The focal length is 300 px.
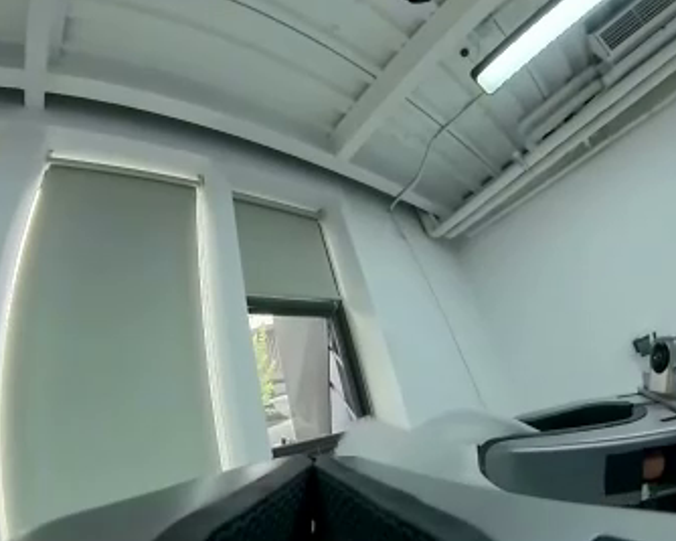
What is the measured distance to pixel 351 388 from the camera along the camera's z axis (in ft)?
5.210

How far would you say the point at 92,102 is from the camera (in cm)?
116.3

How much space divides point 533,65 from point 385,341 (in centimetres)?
209.4

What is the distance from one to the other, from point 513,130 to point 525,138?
14.6cm

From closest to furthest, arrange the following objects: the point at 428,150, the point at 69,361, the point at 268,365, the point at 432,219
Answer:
the point at 69,361
the point at 268,365
the point at 428,150
the point at 432,219

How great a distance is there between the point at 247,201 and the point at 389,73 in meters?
1.090

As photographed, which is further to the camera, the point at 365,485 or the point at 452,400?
the point at 452,400

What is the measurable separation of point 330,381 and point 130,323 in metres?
1.138

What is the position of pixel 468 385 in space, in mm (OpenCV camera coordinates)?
(863, 732, 1837)

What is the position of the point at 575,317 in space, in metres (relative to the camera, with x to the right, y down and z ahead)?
(1.804, 0.302, 2.012)

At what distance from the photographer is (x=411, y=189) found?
242.6 cm

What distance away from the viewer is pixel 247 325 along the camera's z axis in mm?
1093

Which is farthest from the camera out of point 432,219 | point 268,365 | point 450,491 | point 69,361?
point 432,219

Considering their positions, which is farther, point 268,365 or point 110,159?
point 268,365

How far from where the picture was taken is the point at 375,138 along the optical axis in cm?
208.3

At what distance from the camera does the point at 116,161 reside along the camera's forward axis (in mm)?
1243

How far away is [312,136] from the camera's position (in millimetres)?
1835

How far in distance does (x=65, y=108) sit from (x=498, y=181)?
2839 millimetres

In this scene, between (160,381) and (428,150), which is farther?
(428,150)

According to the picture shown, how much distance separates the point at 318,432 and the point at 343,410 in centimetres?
22.3

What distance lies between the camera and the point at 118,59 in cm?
110.5

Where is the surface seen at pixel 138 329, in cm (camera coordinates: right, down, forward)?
(-74.5, 20.6, 99.1)

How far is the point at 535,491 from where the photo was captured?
0.343 feet
